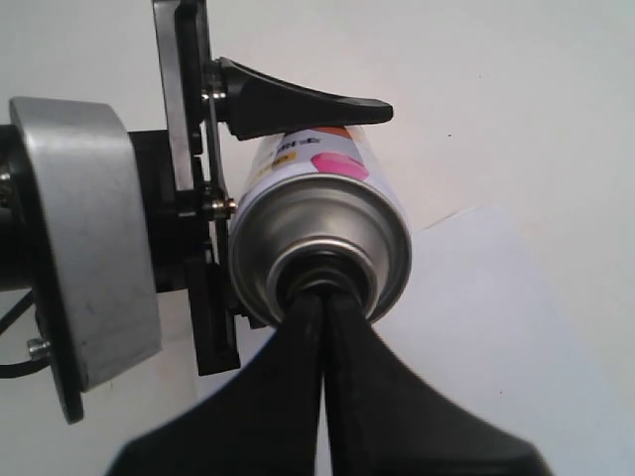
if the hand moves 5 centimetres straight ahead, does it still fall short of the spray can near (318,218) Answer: No
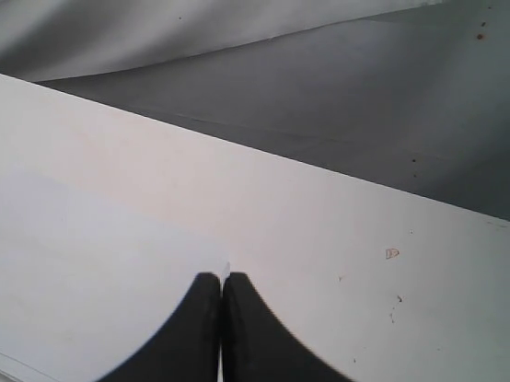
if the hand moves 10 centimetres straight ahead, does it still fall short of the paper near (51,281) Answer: Yes
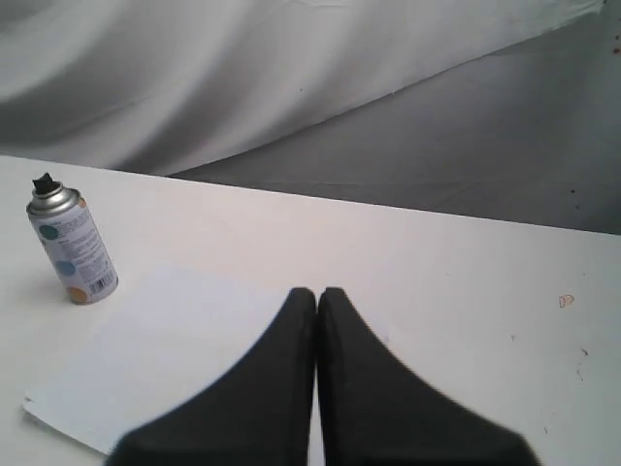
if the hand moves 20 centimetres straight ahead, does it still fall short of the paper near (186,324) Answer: Yes
